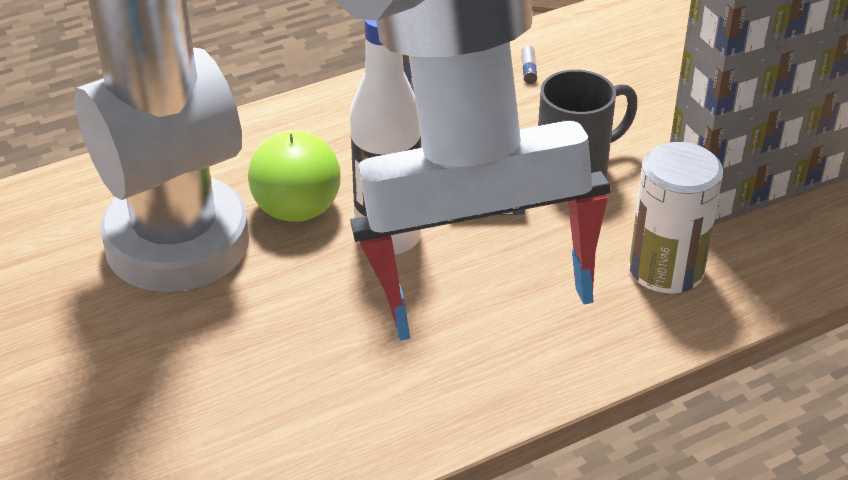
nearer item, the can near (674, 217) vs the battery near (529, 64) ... the can
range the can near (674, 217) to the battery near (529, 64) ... 35 centimetres
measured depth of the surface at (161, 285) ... 120 centimetres
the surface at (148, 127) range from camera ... 111 centimetres
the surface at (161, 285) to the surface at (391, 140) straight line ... 24 centimetres
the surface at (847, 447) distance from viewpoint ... 228 centimetres
